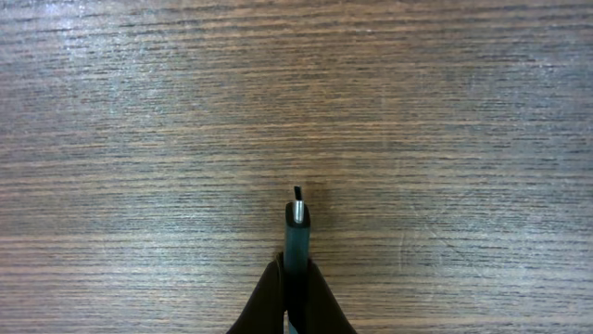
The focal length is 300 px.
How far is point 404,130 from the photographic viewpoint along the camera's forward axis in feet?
0.256

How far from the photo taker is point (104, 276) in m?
0.102

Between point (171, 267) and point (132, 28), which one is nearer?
point (132, 28)

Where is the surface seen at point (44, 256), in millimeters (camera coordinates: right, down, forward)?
(-84, 30, 100)

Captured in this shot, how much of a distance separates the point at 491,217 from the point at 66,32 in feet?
0.406

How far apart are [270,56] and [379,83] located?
0.091ft

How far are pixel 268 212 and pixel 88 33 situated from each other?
0.066 m

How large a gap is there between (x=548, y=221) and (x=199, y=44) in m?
0.106

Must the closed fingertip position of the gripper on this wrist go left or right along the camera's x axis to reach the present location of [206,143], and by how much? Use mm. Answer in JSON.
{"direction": "left", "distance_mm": 24}

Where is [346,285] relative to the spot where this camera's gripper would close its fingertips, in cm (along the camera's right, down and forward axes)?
(1.7, 0.3, 0.2)

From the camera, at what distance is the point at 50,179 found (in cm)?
9.0

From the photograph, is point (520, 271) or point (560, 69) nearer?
point (560, 69)

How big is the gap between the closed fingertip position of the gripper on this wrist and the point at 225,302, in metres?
0.027

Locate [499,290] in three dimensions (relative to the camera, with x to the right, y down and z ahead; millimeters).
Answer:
(65, 39, 94)

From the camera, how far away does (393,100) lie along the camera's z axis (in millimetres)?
76

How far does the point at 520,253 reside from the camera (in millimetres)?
89

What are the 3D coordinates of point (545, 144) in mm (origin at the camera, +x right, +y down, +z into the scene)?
(65, -6, 77)

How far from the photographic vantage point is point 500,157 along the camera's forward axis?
0.079m

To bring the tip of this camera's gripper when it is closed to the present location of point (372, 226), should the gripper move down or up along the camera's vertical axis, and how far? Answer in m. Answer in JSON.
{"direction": "up", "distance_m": 0.017}

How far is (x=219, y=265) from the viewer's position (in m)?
0.097

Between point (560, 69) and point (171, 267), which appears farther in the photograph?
point (171, 267)

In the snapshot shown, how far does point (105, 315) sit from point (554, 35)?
159mm

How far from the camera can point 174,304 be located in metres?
0.104

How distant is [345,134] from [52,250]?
0.103 meters

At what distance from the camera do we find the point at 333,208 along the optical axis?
0.087 metres
